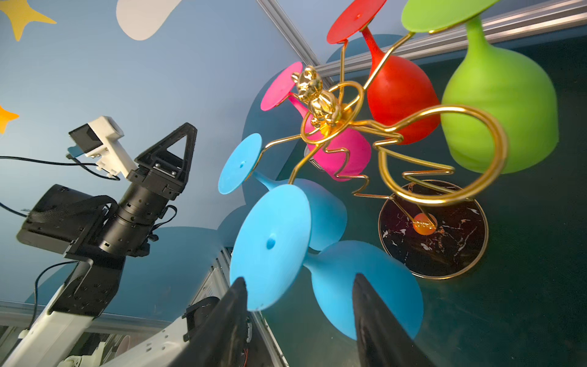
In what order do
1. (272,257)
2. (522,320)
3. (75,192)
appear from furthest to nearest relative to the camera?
(75,192), (522,320), (272,257)

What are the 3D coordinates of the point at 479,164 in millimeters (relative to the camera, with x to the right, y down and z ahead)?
(186, -3, 208)

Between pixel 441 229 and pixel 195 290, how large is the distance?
0.794 metres

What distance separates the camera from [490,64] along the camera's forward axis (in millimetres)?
162

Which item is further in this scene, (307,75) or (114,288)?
(114,288)

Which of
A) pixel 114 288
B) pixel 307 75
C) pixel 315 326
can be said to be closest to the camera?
pixel 307 75

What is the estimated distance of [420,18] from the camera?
0.469 ft

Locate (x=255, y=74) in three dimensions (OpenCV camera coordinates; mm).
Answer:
(-134, -295, 700)

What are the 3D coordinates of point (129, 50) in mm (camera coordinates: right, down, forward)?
(-420, -278, 523)

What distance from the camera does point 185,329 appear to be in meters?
0.403

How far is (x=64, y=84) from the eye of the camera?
18.70 inches

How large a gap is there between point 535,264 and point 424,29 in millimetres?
311

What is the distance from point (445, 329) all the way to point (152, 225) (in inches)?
17.48

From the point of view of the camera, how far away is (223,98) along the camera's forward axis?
2.170 feet

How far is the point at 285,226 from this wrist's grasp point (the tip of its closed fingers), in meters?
0.039

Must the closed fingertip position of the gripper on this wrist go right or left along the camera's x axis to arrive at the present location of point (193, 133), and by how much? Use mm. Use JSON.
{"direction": "left", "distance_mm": 147}

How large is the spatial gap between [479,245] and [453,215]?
49 millimetres

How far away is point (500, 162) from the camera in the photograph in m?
0.078

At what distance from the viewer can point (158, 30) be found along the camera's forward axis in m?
0.544

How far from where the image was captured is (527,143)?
0.181 metres

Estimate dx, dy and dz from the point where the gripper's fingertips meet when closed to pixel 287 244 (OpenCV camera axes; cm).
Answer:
(-0.3, -0.9, 2.6)

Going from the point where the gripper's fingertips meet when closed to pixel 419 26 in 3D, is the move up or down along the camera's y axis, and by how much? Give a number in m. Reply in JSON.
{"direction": "up", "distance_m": 0.140}

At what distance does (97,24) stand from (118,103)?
0.166 meters

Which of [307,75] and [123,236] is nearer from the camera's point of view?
[307,75]

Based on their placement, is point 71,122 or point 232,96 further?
point 232,96

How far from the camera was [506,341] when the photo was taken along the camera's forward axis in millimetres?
241

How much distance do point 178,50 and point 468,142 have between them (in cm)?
68.2
